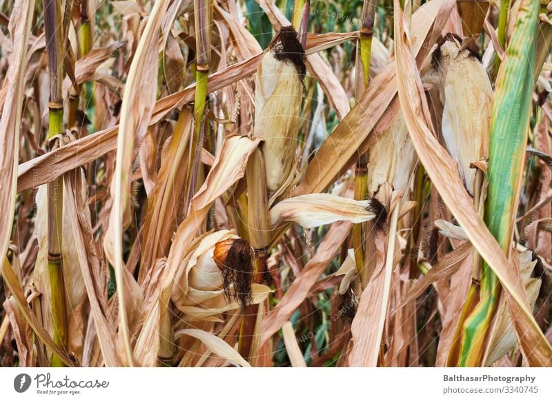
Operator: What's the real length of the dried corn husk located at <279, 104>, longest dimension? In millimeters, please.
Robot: roughly 235 mm
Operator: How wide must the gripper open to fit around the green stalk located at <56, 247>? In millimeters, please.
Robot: roughly 19 mm
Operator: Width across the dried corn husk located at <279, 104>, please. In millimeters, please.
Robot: roughly 64 mm
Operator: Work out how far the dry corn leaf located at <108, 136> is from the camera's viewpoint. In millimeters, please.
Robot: roughly 1094 mm
